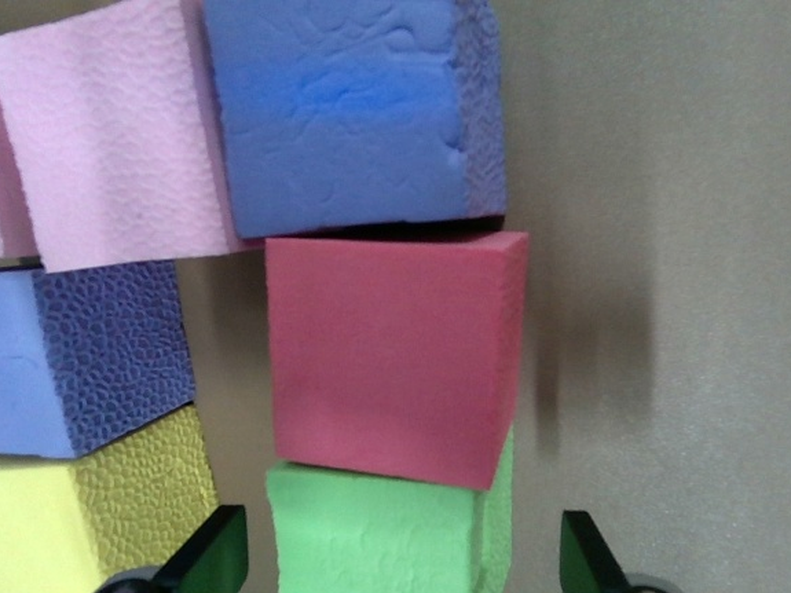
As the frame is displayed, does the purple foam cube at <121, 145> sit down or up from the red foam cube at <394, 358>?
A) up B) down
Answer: A) up
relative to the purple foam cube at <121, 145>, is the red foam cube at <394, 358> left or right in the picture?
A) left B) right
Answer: B) right
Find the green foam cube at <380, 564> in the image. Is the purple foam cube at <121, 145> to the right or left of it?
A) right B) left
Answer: B) left
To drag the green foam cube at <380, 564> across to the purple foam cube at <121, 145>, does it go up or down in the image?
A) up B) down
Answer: A) up
